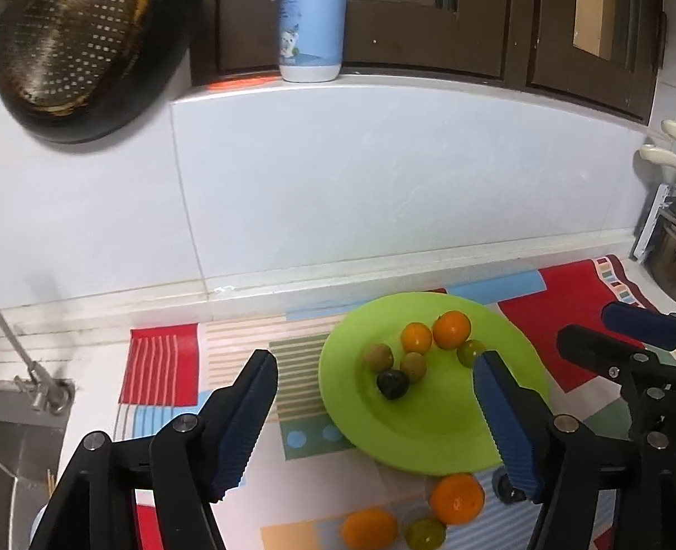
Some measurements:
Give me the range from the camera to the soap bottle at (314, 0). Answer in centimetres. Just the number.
22.1
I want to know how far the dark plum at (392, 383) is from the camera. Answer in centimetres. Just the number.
28.6
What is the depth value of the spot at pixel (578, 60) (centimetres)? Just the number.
33.2
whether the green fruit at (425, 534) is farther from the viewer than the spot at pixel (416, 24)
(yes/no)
No.
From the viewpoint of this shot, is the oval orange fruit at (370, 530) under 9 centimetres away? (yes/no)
No.
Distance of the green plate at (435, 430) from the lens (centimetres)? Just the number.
26.6
